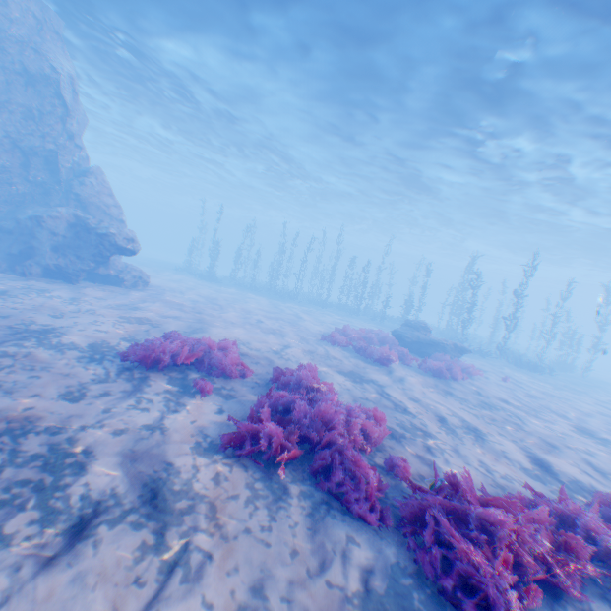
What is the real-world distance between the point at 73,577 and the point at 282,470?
2.37 meters

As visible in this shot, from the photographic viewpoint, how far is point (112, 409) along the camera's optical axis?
200 inches

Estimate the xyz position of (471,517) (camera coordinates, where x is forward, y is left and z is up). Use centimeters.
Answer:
(390, -208, -264)

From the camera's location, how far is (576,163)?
1831cm

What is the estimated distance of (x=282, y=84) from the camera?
17530 millimetres

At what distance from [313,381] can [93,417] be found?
408 cm

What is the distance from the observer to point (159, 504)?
3.47 m

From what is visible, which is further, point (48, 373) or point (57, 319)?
point (57, 319)

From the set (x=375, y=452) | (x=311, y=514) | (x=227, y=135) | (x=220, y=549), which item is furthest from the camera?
(x=227, y=135)

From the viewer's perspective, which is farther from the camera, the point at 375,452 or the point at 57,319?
the point at 57,319

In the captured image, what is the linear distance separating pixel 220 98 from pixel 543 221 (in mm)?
29594

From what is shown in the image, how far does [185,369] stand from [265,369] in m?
2.19

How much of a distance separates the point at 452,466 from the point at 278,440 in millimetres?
3426

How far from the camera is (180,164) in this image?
40703 mm

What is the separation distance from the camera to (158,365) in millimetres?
7003

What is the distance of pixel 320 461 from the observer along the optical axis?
4.62 metres

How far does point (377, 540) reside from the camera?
3.67 m

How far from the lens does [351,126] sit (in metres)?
20.3

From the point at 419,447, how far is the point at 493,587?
3.45m

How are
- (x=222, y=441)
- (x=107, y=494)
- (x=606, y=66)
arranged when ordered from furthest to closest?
(x=606, y=66) → (x=222, y=441) → (x=107, y=494)

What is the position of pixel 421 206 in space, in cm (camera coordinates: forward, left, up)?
(3352, -1237, 1056)

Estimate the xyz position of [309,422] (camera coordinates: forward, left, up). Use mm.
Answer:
(5257, -69, -1963)

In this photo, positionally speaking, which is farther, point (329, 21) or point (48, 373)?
point (329, 21)
